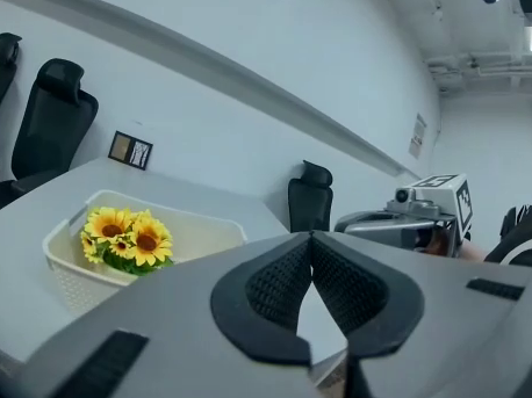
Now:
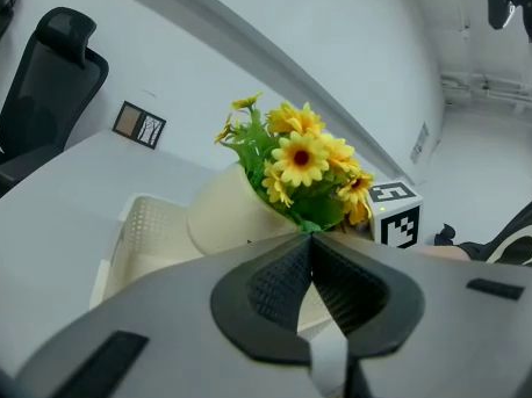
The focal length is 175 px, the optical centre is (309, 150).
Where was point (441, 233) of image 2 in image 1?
hidden
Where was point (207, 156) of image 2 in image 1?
[194, 172]
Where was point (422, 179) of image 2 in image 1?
[428, 172]
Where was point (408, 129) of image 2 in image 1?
[400, 123]
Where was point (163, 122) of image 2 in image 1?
[150, 146]
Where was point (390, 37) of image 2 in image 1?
[361, 35]
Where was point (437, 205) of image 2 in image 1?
hidden
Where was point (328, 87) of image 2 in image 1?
[298, 93]
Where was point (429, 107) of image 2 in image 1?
[421, 97]
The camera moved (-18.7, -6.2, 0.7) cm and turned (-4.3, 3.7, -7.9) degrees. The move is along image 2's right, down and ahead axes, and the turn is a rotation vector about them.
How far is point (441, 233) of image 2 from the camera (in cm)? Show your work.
Same point in image 1: hidden, so can't triangulate
Estimated depth ≈ 184.5 cm
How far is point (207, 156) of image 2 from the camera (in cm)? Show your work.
Same point in image 1: (194, 172)
Lens distortion: too large to triangulate
Estimated depth ≈ 85.4 cm
